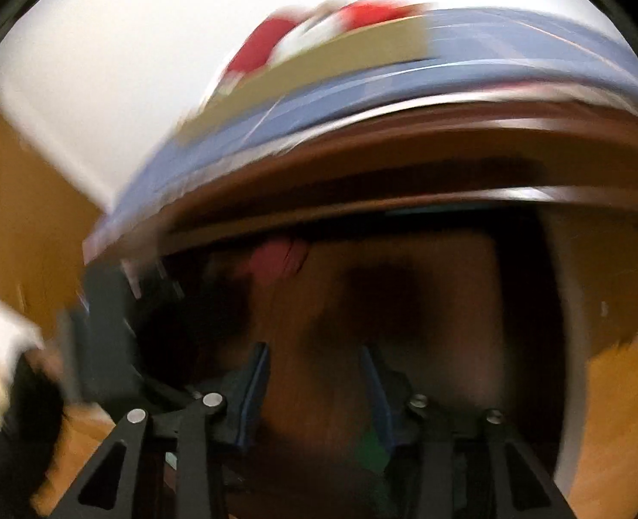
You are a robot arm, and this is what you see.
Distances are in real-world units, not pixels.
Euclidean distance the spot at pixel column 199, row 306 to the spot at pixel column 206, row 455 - 26.6cm.
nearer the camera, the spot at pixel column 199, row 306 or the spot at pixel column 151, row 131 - The spot at pixel column 199, row 306.
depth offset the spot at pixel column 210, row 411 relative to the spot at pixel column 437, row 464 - 2.5cm.
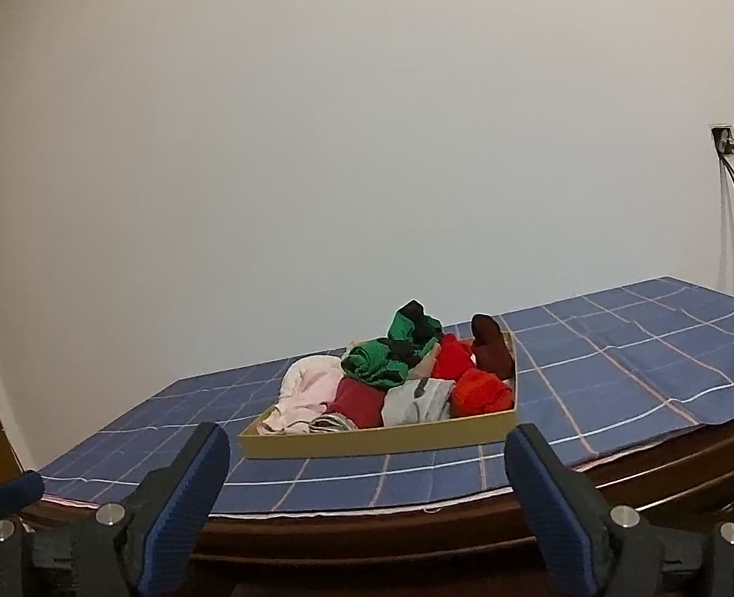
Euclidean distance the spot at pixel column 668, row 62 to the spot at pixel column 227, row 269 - 112.8cm.
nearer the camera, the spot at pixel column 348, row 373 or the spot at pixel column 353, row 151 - The spot at pixel column 348, row 373.
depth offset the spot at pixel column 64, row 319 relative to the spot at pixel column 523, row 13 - 36.8cm.
